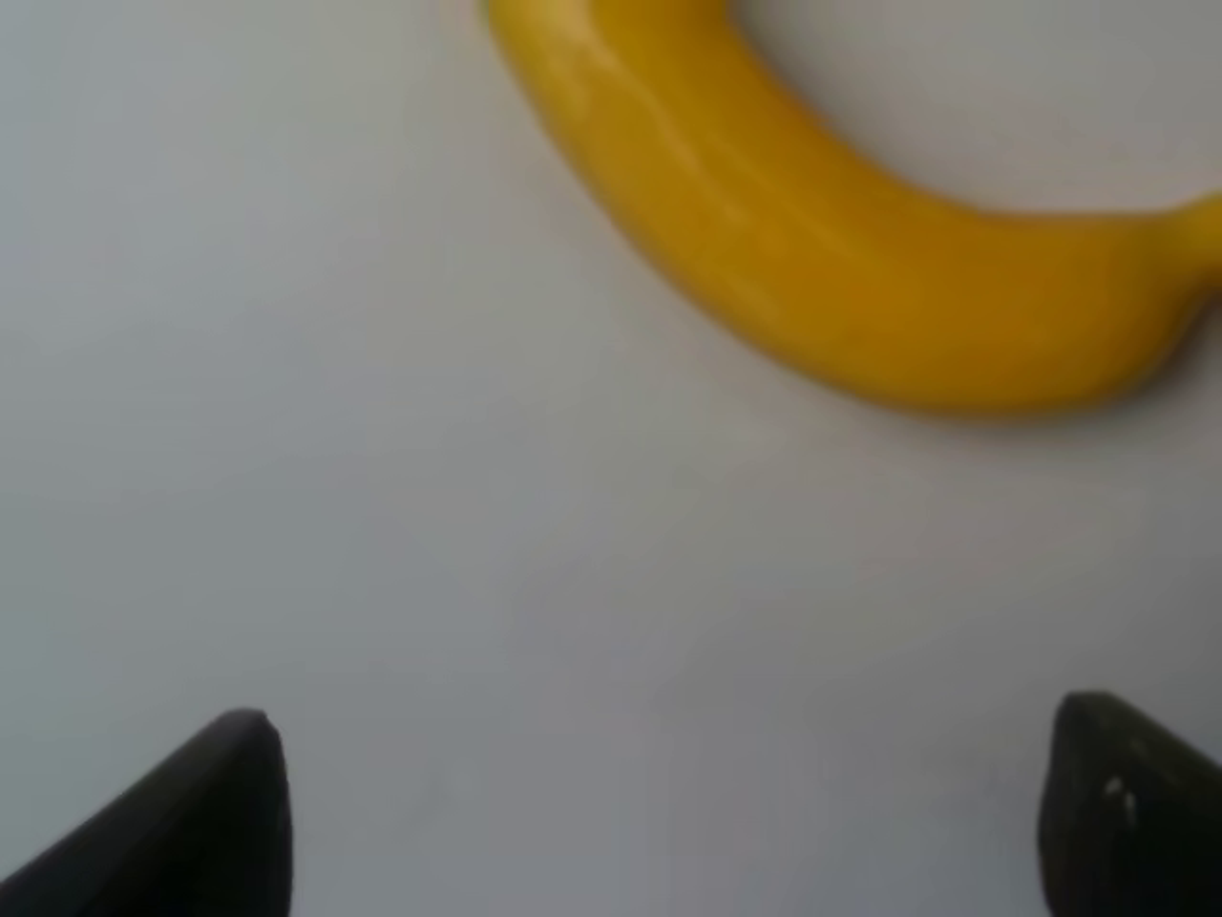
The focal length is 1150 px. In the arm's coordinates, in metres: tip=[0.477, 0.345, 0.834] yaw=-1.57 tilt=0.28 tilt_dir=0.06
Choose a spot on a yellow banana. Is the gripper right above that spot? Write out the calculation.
Yellow banana: at (909, 297)
Where the gripper would land: (645, 543)
Gap right in the image ≈ 0.046 m
Gap up in the image ≈ 0.049 m
Image right, in the arm's axes = (cos(yaw), sin(yaw)) = (cos(-1.57), sin(-1.57)) = (0.001, -1.000)
Image up, in the arm's axes = (-sin(yaw), cos(yaw)) = (1.000, 0.001)
Move = gap right · image right + gap up · image up = 0.046 · (0.001, -1.000) + 0.049 · (1.000, 0.001) = (0.049, -0.046) m
Goal = tip + move = (0.477, 0.345) + (0.049, -0.046) = (0.526, 0.299) m
Length of the move = √(0.049² + (-0.046)²) = 0.067 m
Lined up (within 0.02 m)? 0.067 ≥ 0.02, so no
